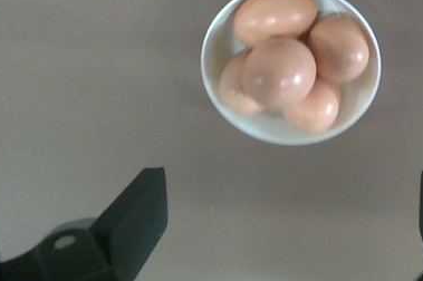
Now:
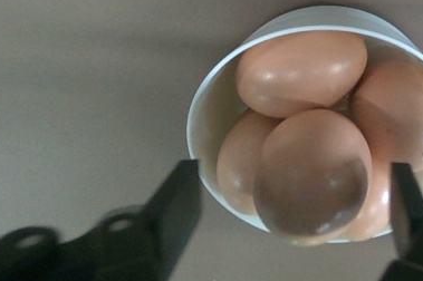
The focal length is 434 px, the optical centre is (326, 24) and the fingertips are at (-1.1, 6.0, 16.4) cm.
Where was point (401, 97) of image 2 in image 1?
[337, 31]
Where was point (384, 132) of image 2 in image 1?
[325, 52]
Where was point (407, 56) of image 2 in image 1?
[344, 12]
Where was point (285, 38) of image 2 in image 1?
out of view
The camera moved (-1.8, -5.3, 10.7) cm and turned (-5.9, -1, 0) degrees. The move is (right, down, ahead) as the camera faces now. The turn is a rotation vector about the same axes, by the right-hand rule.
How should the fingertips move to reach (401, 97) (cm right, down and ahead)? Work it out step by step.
Match in image 1: (337, 31)
Lens distortion: small
Corrected for the turn = (337, 31) rotated by (5.9, 1, 0) degrees = (345, -14)
Disparity in y = -14 - 97 = -111 px
Pixels from centre = -14 - 24 = -38 px
Depth = (focal length * move down - pixels from centre * move ahead) / disparity = (434 * (-5.3) - (-38) * 10.7) / (-111) = (-2300.2 - (-406.6)) / (-111) = -1893.6 / (-111) = 17.1 cm
Right of the camera = (x - centre x) * depth / focal length = (401 - 326) * 17.1 / 434 = 3.0 cm
Down from the camera = (y - centre y) * depth / focal length = (97 - 24) * 17.1 / 434 = 2.9 cm
Offset = (right, down, depth) - fingertips = (3.0, 2.9, 17.1) - (-1.1, 6.0, 16.4) = (4.1, -3.1, 0.7) cm
Between the fingers? no
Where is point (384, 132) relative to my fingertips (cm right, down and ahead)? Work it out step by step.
Match in image 1: (325, 52)
Lens distortion: small
Corrected for the turn = (325, 52) rotated by (5.9, 1, 0) degrees = (333, 7)
Disparity in y = 7 - 132 = -125 px
Pixels from centre = 7 - 24 = -17 px
Depth = (focal length * move down - pixels from centre * move ahead) / disparity = (434 * (-5.3) - (-17) * 10.7) / (-125) = (-2300.2 - (-181.9)) / (-125) = -2118.3 / (-125) = 16.9 cm
Right of the camera = (x - centre x) * depth / focal length = (384 - 326) * 16.9 / 434 = 2.3 cm
Down from the camera = (y - centre y) * depth / focal length = (132 - 24) * 16.9 / 434 = 4.2 cm
Offset = (right, down, depth) - fingertips = (2.3, 4.2, 16.9) - (-1.1, 6.0, 16.4) = (3.4, -1.8, 0.5) cm
Between the fingers? maybe
